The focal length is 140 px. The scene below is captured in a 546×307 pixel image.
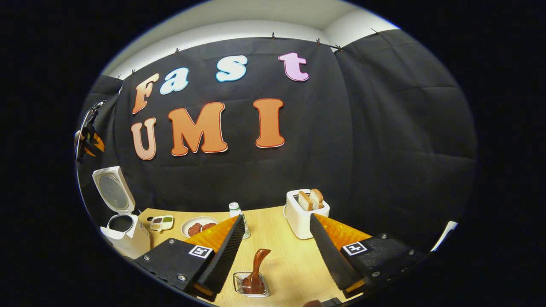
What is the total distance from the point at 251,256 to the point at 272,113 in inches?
29.72

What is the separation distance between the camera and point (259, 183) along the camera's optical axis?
0.772 metres

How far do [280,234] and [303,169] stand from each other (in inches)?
17.51

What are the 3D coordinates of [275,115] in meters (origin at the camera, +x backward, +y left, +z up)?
(-0.713, -0.009, 0.253)

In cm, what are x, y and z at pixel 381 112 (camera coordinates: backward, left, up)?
(-54.5, -59.2, 27.3)

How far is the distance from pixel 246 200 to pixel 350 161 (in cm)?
73.6

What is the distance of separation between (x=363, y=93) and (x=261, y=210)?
39.29 inches

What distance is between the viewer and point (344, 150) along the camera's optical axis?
2.634 feet

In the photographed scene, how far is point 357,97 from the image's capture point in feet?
2.219

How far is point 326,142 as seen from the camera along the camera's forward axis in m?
0.779

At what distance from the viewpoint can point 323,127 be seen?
76.1 cm

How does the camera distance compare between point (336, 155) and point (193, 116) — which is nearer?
point (193, 116)

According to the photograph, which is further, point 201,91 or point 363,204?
point 363,204

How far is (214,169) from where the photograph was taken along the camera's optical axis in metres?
0.719

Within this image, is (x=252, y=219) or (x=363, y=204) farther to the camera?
(x=363, y=204)

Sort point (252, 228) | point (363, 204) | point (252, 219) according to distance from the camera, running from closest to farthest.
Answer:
1. point (252, 228)
2. point (252, 219)
3. point (363, 204)

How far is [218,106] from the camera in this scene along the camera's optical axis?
65.5 centimetres

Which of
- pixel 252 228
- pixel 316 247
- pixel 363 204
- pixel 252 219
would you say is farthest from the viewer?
pixel 363 204

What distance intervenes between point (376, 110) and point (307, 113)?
42.4 cm

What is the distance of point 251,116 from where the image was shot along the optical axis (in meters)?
0.697

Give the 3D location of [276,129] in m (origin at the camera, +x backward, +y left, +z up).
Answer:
(-0.728, -0.013, 0.165)

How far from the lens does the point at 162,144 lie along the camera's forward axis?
0.637 metres

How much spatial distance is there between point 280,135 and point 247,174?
307mm
